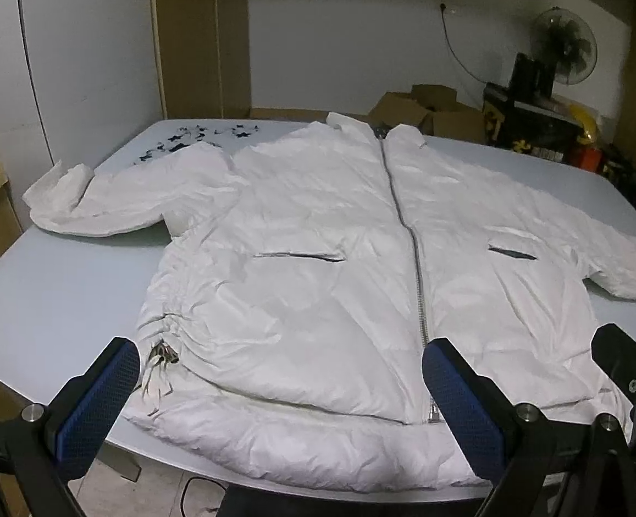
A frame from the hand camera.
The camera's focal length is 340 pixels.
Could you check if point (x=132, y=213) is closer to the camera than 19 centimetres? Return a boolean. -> False
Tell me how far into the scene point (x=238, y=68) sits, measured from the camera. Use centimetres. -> About 160.2 centimetres from the camera.
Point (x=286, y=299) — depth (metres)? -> Close to 0.355 metres.
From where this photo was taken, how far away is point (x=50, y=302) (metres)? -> Depth: 0.342 metres.
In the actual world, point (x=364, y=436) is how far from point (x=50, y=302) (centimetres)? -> Looks like 40.8 centimetres.
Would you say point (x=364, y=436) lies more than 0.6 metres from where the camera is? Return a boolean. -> False
